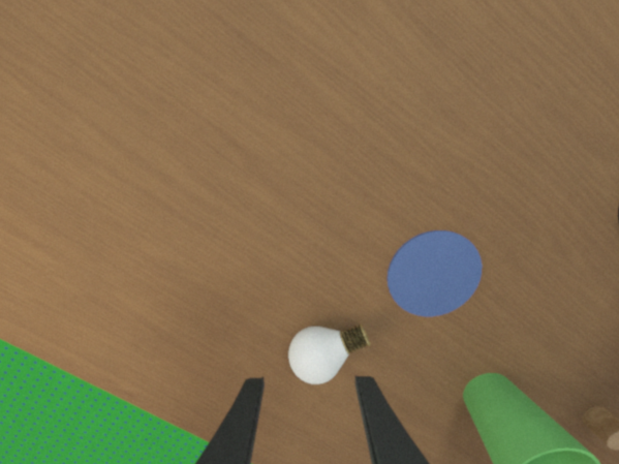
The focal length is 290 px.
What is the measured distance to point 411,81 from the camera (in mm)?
268

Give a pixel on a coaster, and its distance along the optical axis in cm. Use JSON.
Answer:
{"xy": [434, 273], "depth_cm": 32.0}

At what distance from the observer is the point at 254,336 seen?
0.34m

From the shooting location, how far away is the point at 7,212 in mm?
293

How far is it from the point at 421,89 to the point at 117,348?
439 mm

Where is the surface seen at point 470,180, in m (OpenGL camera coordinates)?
(0.164, 0.052, -0.296)

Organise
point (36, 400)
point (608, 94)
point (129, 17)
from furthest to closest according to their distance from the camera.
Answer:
point (36, 400) > point (608, 94) > point (129, 17)

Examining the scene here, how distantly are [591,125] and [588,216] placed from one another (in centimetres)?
9.3

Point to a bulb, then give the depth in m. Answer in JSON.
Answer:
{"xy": [323, 351], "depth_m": 0.292}

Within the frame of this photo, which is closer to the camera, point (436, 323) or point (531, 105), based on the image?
point (531, 105)

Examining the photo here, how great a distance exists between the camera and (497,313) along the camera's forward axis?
34.2cm

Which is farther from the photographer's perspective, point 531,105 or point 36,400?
point 36,400

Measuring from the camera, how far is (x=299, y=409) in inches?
14.84

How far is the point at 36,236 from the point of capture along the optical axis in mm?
301

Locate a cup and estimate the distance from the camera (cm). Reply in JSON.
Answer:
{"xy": [525, 436], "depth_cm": 28.1}

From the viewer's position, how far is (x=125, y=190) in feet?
0.95

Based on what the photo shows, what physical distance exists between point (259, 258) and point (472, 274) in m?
0.24

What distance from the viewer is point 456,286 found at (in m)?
0.33

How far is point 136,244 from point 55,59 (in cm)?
17.9

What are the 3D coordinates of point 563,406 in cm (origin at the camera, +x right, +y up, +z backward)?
(33.9, -23.3, -38.6)
